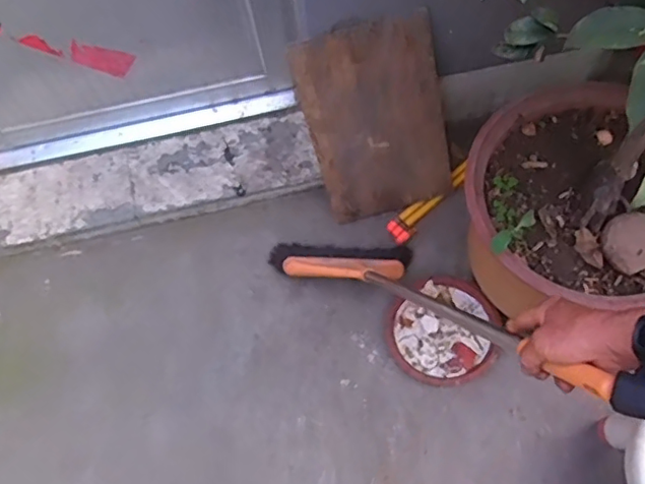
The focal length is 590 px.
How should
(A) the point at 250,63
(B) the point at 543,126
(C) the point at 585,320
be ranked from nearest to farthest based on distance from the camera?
(C) the point at 585,320
(B) the point at 543,126
(A) the point at 250,63

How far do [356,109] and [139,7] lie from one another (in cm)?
50.6

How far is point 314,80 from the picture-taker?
4.010ft

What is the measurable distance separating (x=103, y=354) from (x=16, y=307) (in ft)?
0.81

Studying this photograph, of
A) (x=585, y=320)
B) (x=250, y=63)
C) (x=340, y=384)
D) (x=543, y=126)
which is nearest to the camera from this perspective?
(x=585, y=320)

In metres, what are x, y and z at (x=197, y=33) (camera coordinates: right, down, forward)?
(-0.283, -0.474, 1.352)

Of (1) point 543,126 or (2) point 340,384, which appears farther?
(2) point 340,384

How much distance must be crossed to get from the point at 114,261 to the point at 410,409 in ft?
2.54

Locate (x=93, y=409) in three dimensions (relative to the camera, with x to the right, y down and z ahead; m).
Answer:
(-0.480, 0.352, 1.269)

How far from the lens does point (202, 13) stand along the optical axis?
1.31m

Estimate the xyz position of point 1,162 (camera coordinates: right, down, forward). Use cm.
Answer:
(-78.7, -19.6, 149.4)

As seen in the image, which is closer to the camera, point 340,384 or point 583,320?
point 583,320

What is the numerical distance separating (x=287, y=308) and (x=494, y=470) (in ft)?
1.84

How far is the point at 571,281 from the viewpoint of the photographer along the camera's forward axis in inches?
39.12

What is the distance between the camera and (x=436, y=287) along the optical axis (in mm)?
1308

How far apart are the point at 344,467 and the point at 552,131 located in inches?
31.11

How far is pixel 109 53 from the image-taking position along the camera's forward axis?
1.32 m

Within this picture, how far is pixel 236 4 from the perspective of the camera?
1291mm

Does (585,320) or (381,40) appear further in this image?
(381,40)

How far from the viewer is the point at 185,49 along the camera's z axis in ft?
4.54

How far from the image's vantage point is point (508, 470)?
3.832 feet

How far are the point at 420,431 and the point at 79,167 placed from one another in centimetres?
103.2

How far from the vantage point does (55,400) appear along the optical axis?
129.0 cm
